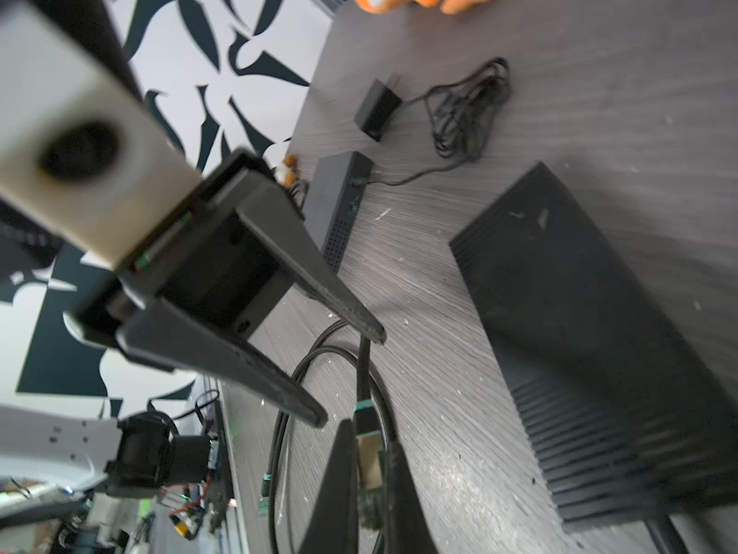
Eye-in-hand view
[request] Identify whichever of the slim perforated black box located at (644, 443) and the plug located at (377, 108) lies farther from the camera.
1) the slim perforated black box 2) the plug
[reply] 2
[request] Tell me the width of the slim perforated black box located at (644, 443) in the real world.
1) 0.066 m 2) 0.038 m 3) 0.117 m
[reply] 1
